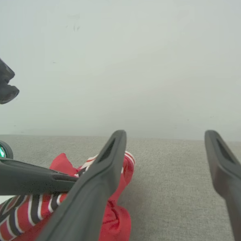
what is distance of the spot at pixel [36, 215] to the camera 17.0 cm
Depth-wise, which is further back, the spot at pixel [99, 207] or the spot at pixel [26, 184]? the spot at pixel [26, 184]
At what distance from the camera does the spot at pixel [41, 128] appear? 81.8 cm
